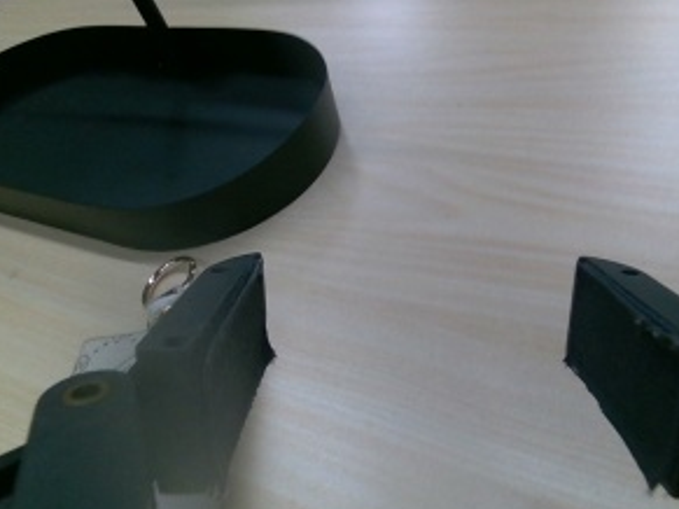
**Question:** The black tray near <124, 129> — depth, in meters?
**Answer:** 0.331

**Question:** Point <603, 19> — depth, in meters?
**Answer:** 0.293

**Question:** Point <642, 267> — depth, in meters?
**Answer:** 0.183

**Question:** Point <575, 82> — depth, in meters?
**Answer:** 0.262

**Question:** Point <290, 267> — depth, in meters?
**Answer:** 0.225

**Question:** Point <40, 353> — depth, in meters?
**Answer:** 0.226

